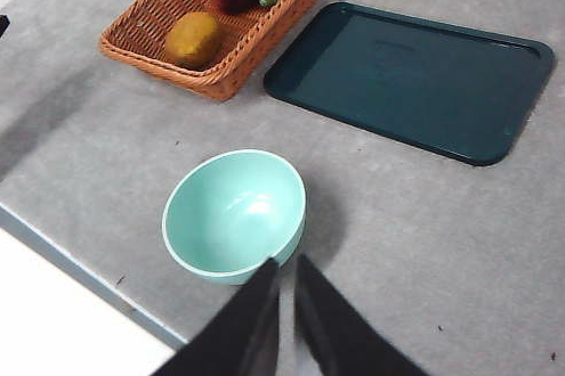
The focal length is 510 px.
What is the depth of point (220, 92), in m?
0.56
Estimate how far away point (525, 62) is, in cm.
51.0
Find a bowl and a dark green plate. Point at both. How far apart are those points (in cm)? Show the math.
Bowl: at (235, 211), depth ~ 45.6 cm
Dark green plate: at (446, 89), depth ~ 51.0 cm
Gap across the image ~ 23.4 cm
Depth gap = 51.0 - 45.6 = 5.4 cm
Distance = sqrt(gap across the image**2 + depth gap**2) = sqrt(23.4**2 + 5.4**2) = 24.0 cm
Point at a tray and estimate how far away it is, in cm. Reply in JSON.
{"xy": [131, 40], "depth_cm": 62.2}
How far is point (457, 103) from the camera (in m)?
0.50
